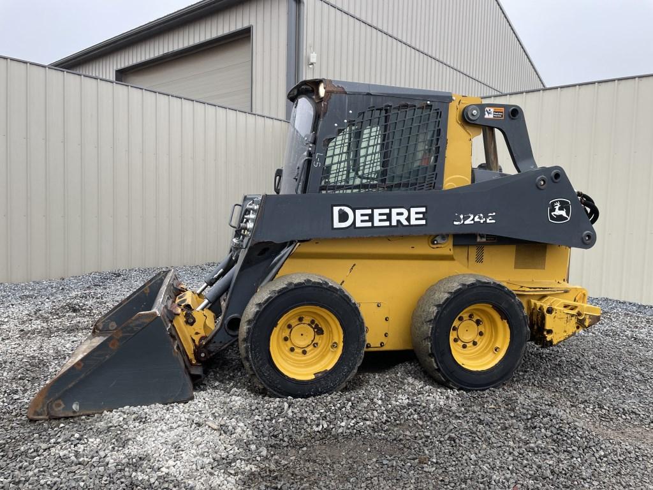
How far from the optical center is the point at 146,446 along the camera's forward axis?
267cm

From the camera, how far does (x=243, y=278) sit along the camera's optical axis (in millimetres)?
3678

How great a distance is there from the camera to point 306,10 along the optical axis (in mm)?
11438

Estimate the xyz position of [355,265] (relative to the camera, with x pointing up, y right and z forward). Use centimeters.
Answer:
(-15, 22, 374)

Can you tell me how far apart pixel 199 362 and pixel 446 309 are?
187 centimetres

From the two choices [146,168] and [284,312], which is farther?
[146,168]

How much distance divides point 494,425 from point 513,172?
698 centimetres

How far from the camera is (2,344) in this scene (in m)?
4.63

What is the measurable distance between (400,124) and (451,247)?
41.0 inches

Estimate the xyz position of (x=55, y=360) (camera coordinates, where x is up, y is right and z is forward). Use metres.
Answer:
(-0.98, -2.30, 4.14)

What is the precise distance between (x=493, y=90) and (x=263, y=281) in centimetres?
1823

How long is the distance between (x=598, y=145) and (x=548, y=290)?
5.14 metres

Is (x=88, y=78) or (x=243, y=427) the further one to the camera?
(x=88, y=78)

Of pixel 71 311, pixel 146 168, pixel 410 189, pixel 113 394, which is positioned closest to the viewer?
pixel 113 394

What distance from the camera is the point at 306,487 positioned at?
2.44 meters

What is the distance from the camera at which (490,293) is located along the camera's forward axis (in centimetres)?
365

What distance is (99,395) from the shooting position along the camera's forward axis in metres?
3.04

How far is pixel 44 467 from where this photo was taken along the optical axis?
2465 millimetres

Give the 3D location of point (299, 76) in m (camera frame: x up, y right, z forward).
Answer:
(3.98, -0.64, 11.51)

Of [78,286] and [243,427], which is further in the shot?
[78,286]

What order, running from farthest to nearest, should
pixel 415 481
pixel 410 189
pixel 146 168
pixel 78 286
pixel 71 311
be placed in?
1. pixel 146 168
2. pixel 78 286
3. pixel 71 311
4. pixel 410 189
5. pixel 415 481

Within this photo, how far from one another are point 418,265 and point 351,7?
10666mm

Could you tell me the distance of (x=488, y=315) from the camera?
148 inches
